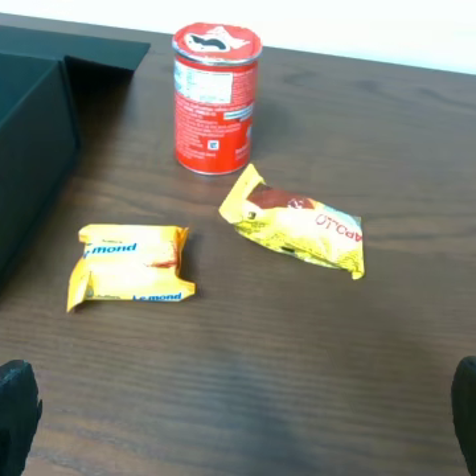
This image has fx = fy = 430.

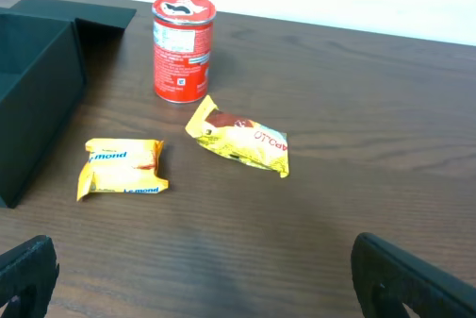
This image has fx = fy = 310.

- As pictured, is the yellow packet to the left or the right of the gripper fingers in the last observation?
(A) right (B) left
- B
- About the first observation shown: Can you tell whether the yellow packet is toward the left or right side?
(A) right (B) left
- B
